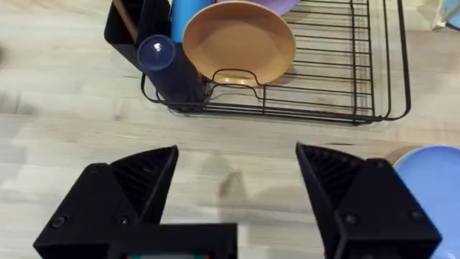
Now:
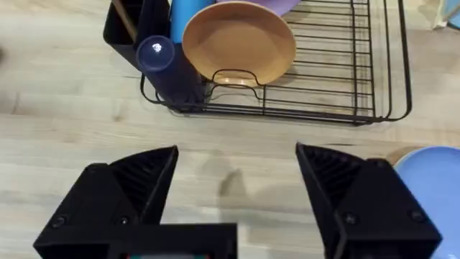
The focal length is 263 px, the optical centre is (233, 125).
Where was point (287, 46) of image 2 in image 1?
[286, 46]
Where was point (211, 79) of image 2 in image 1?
[211, 79]
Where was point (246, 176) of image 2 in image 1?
[247, 176]
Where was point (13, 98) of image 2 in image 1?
[14, 98]
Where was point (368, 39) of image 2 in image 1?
[367, 39]
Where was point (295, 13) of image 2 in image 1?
[294, 13]
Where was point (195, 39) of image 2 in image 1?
[196, 38]
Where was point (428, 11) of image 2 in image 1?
[427, 11]
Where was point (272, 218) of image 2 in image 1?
[272, 217]
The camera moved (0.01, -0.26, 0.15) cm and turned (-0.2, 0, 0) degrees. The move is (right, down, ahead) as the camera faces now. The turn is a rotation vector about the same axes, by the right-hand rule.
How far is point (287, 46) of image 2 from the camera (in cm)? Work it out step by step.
Match in image 1: (286, 46)
Lens distortion: small
Corrected for the turn = (286, 46) rotated by (0.2, 0, 0) degrees = (286, 45)
Parallax in x = 286 − 287 = -1 px, too small to triangulate
Estimated depth ≈ 40.2 cm
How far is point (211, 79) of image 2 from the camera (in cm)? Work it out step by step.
Match in image 1: (211, 79)
Lens distortion: small
Corrected for the turn = (211, 79) rotated by (0.2, 0, 0) degrees = (211, 78)
Parallax in y = 78 − 79 = -1 px, too small to triangulate
Estimated depth ≈ 46.7 cm
